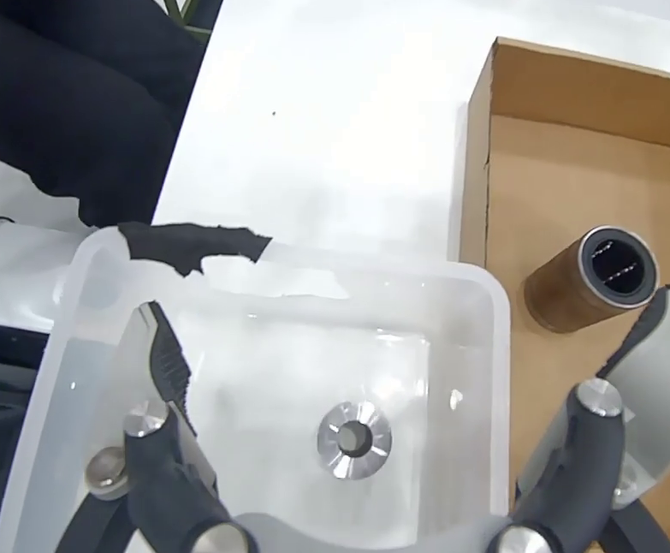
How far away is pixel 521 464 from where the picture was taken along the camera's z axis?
24.1cm

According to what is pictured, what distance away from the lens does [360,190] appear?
1.022 ft

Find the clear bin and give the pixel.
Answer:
[502,390]

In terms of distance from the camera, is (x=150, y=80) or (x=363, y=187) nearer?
(x=363, y=187)

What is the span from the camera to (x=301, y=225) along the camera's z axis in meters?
0.302

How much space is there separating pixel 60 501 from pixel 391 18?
1.377ft

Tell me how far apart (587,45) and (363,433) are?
0.409 meters

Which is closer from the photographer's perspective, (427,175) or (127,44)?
(427,175)

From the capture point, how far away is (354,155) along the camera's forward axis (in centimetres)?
32.2

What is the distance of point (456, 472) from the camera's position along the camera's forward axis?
20.3 centimetres

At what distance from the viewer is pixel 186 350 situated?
0.900ft

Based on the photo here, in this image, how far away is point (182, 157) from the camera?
32.2 centimetres

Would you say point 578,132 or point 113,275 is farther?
point 578,132

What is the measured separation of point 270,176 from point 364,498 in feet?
0.755

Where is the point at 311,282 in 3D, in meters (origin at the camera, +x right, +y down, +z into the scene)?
(-0.013, 0.003, 0.214)

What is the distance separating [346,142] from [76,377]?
23.5 centimetres

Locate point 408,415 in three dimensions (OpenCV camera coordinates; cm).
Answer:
(4.5, 8.9, 25.7)

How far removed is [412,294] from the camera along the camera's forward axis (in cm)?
21.5
